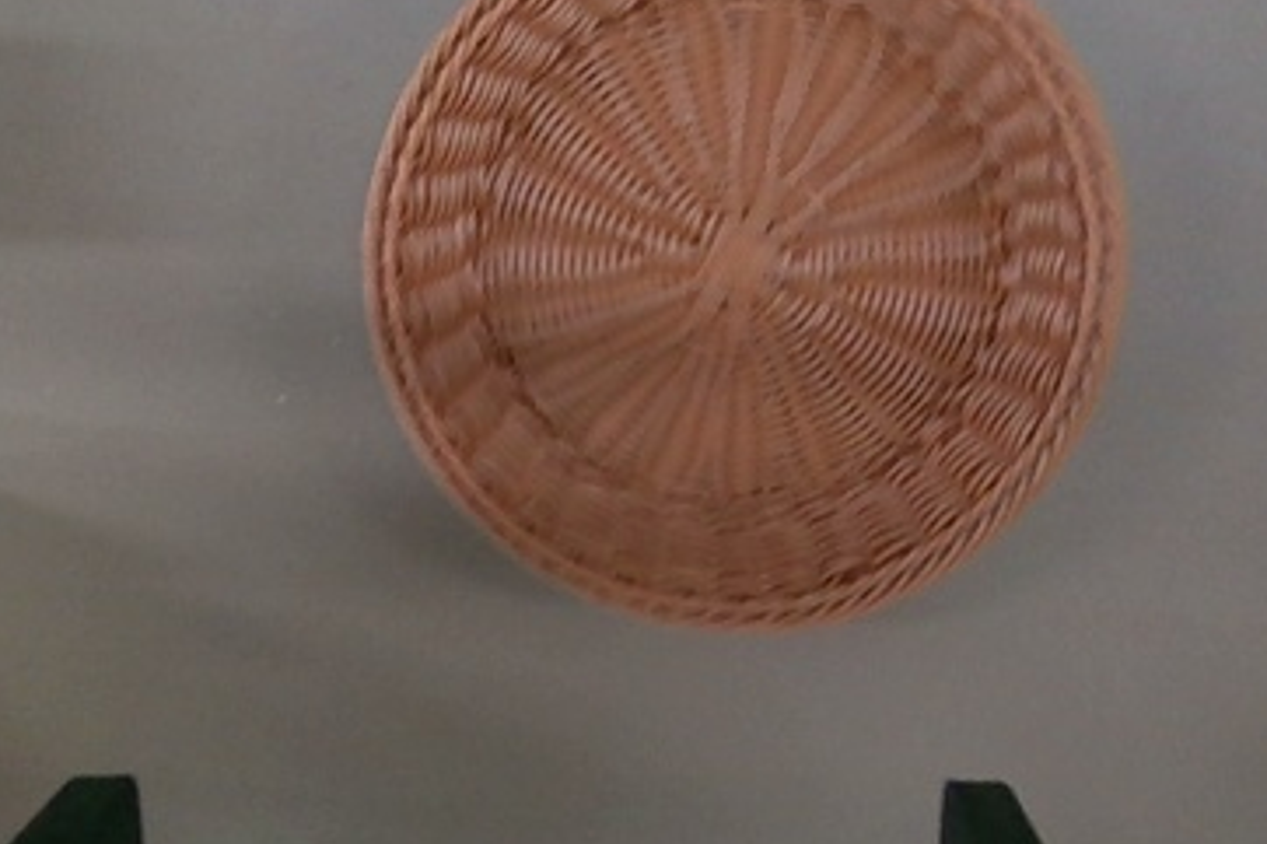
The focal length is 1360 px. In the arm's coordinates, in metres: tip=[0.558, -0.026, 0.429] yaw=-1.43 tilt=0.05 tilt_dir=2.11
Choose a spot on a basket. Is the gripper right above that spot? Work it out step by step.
Basket: at (750, 225)
Spot straight below the gripper: (667, 306)
Gap right in the image: about 0.035 m
Gap up in the image: about 0.033 m
Image right, in the arm's axes = (cos(yaw), sin(yaw)) = (cos(-1.43), sin(-1.43)) = (0.140, -0.990)
Image up, in the arm's axes = (-sin(yaw), cos(yaw)) = (0.990, 0.140)
Move = gap right * image right + gap up * image up = 0.035 * (0.140, -0.990) + 0.033 * (0.990, 0.140) = (0.038, -0.030) m
Target = tip + move = (0.558, -0.026) + (0.038, -0.030) = (0.596, -0.056) m
Length of the move = sqrt(0.038^2 + (-0.030)^2) = 0.048 m
Lined up (within 0.02 m)? 0.048 >= 0.02, so no
